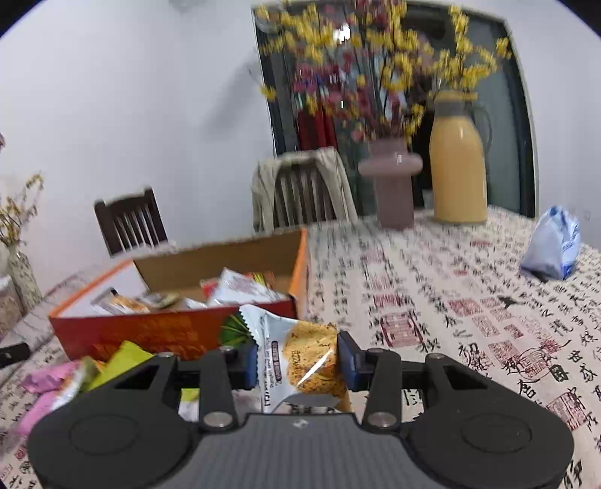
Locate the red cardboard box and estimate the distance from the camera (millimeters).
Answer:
(157,331), 224 millimeters

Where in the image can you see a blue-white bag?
(555, 245)

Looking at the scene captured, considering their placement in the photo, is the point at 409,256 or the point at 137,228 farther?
the point at 137,228

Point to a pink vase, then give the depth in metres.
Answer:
(393, 187), 0.573 metres

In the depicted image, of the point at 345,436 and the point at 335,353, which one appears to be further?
the point at 335,353

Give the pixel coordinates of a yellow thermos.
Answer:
(458,173)

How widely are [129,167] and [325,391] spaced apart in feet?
4.58

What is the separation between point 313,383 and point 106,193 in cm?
122.6

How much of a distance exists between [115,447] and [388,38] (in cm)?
56.0

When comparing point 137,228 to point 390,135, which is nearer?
point 390,135

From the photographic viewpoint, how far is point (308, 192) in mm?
1436

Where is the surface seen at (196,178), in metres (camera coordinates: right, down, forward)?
(-0.754, -0.665, 1.820)

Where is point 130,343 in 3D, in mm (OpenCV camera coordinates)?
(-160, 67, 220)

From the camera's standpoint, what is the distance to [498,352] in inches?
7.57

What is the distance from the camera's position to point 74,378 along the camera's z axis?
15.0 centimetres

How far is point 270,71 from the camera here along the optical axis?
1.73 meters

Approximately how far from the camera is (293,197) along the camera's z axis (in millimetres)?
1457

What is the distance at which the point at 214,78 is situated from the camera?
1.63 m

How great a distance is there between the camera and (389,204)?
59.3 cm

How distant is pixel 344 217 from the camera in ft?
4.60

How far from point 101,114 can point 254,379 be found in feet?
4.50
